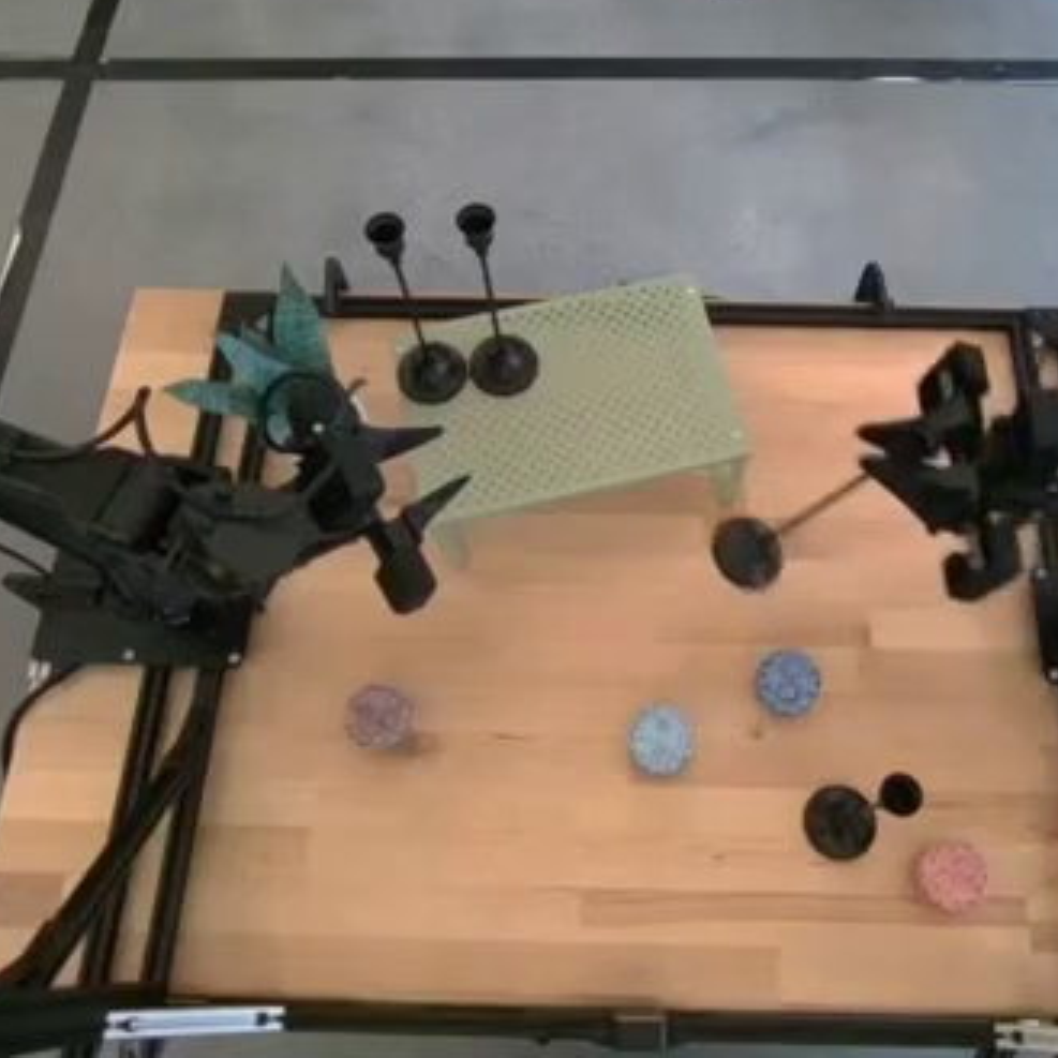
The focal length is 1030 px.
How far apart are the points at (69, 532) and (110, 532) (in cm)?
22.2
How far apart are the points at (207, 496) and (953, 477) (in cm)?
48.6
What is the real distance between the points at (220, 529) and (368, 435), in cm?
16.1
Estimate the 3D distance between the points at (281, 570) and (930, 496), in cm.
46.4
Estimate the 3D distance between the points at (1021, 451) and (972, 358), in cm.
8.8
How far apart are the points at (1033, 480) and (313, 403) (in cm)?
51.7
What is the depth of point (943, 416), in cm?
71.6
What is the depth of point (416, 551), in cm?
75.1
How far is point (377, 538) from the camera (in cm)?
77.0
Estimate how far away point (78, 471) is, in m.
0.70
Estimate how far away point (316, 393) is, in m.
0.77
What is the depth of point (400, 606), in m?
0.77
